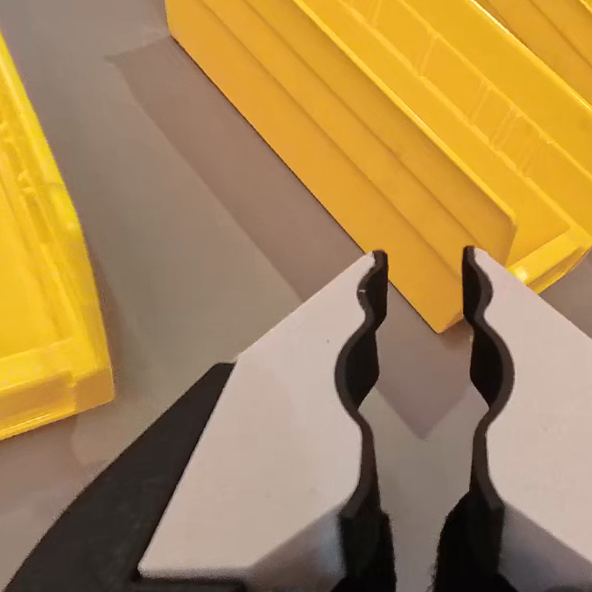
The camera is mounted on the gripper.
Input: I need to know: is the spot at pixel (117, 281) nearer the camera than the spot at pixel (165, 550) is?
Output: no
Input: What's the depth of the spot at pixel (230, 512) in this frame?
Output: around 0.073 m
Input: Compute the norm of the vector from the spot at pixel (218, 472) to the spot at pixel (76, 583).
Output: around 0.019 m
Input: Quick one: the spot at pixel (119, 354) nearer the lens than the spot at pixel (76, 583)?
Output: no
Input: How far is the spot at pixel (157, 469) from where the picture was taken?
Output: around 0.082 m
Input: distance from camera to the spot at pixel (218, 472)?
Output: around 0.079 m
